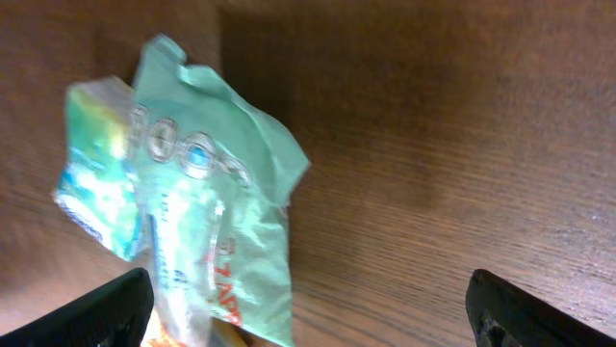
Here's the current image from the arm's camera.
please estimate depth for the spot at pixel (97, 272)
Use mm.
about 224 mm
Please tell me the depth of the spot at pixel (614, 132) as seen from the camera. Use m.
about 0.092 m
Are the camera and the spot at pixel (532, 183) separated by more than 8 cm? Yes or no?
yes
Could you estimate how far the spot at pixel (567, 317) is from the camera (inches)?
about 2.6 in
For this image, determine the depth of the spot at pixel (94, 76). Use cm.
about 16.3 cm
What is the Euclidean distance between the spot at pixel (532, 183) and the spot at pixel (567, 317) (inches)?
about 2.0 in
